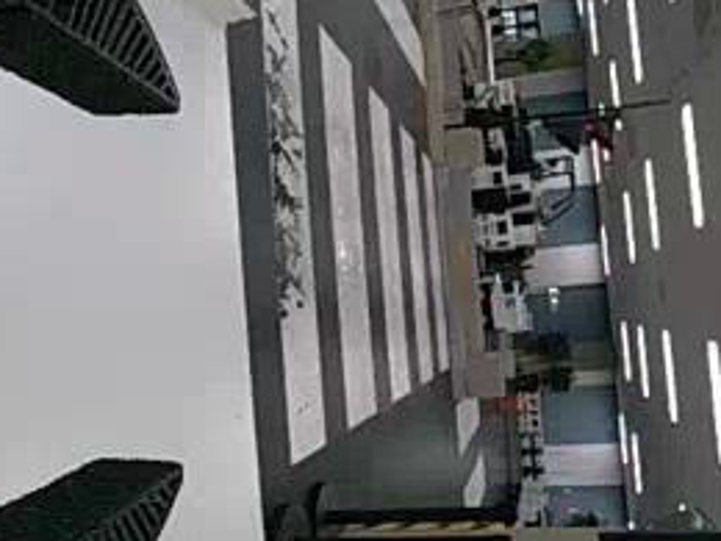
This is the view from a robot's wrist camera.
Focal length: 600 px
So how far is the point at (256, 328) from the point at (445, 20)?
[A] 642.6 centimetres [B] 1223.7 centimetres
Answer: [A] 642.6 centimetres
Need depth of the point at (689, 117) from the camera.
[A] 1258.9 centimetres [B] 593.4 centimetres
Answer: [B] 593.4 centimetres
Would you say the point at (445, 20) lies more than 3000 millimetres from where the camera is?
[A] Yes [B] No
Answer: [A] Yes
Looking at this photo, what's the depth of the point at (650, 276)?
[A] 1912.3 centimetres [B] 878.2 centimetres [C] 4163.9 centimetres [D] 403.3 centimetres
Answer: [B] 878.2 centimetres
